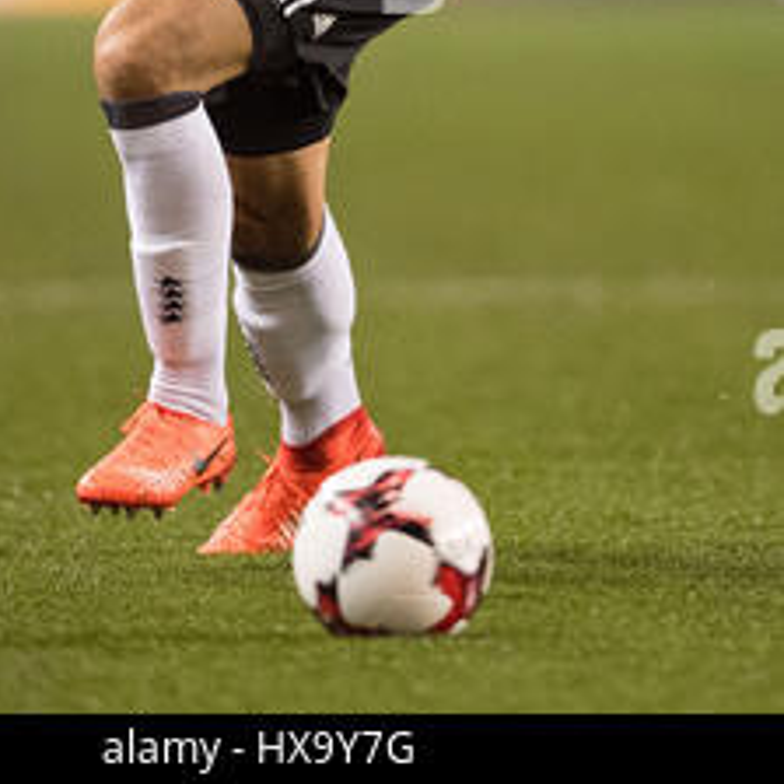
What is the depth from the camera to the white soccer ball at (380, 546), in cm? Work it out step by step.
Edges: (291, 547), (494, 547)
True size parallel to the image plane ≈ 27.6 cm
Size in pixels = 494 - 291 = 203 px
Focal length ≈ 6630 px
Distance = focal length * true size / size in pixels = 6630 * 27.6 / 203 = 901.4 cm
